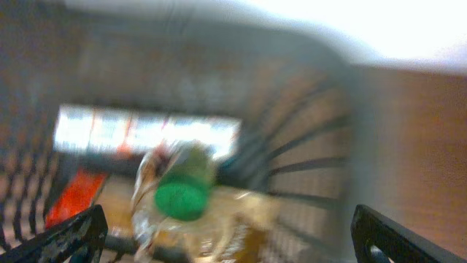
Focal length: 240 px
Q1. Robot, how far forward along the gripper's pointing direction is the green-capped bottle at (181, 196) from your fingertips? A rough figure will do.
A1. Roughly 16 centimetres ahead of the tips.

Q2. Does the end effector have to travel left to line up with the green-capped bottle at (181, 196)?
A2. yes

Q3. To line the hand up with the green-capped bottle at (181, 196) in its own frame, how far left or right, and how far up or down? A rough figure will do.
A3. Shift 6 centimetres to the left and 12 centimetres down.

